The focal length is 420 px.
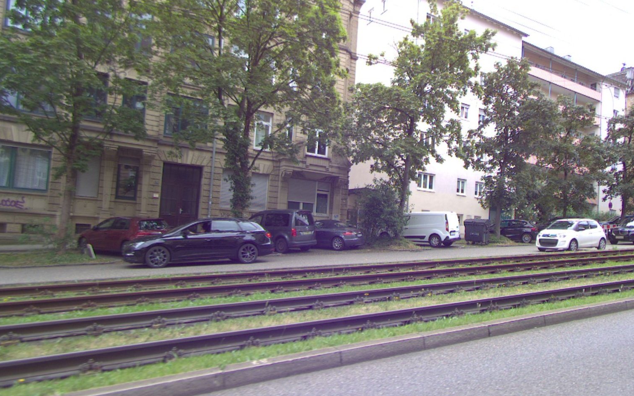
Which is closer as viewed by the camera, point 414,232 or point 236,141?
point 236,141

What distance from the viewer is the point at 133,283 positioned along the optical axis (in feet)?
27.1

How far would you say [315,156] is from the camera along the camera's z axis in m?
24.3

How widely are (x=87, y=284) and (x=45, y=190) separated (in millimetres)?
14080

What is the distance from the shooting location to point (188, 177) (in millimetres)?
27005

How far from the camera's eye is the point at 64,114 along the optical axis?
17240 millimetres

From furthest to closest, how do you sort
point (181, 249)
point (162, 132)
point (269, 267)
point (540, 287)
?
point (162, 132), point (181, 249), point (269, 267), point (540, 287)

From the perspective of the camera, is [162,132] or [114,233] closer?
[114,233]

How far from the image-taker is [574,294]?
6634 millimetres

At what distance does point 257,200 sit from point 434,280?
1630 centimetres

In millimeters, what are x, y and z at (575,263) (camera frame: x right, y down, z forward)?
(7518, 1840, 11453)

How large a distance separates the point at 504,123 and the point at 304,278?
1955cm

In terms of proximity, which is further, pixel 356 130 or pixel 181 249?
pixel 356 130

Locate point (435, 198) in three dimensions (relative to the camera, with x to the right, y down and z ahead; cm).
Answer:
(858, -1, 2938)

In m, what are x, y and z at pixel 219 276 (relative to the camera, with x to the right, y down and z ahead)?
(-2.03, 1.59, 8.87)

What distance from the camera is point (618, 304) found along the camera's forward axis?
608cm

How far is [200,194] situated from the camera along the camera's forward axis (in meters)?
22.3

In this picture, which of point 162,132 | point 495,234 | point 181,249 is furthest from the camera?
point 495,234

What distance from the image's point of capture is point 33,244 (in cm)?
1733

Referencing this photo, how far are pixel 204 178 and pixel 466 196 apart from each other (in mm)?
19081

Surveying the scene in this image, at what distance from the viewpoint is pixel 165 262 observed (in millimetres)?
12455

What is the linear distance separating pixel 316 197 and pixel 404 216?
676cm

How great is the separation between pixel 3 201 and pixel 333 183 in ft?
51.7
